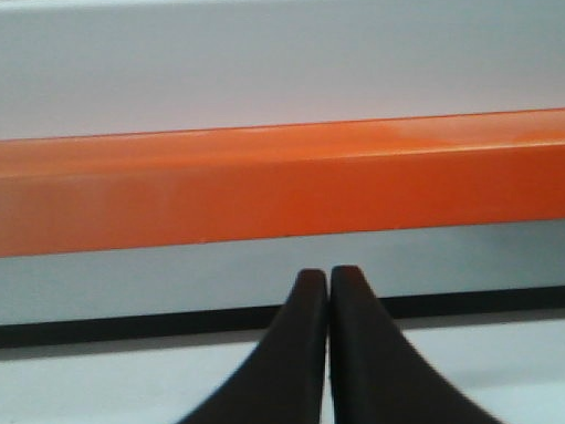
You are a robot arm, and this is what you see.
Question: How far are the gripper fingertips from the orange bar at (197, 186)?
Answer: 41 millimeters

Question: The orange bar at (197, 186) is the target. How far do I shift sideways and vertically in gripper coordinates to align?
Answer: 31 millimeters left / 21 millimeters up

